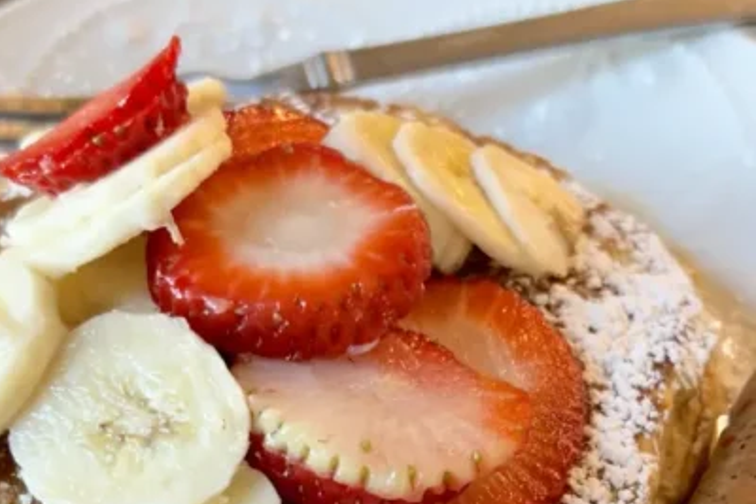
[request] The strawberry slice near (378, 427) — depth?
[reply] 250 millimetres.
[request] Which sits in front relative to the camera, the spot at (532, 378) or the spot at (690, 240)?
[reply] The spot at (532, 378).
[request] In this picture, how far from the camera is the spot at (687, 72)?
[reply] 346 millimetres.
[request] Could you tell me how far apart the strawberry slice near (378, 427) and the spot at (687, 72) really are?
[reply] 132 millimetres.
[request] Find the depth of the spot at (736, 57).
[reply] 343 millimetres.
